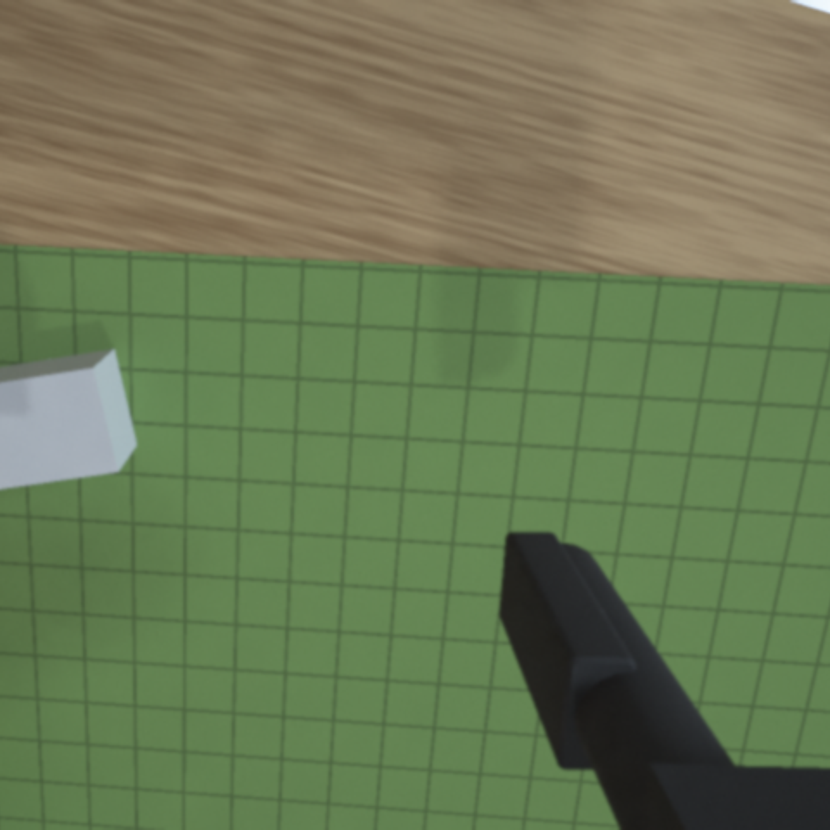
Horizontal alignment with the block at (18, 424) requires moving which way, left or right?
Left
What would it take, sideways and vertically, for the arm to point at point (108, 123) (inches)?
Left 1.2 inches and up 2.6 inches
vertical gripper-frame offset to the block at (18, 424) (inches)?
Up 0.3 inches
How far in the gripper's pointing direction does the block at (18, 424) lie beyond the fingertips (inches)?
1.9 inches
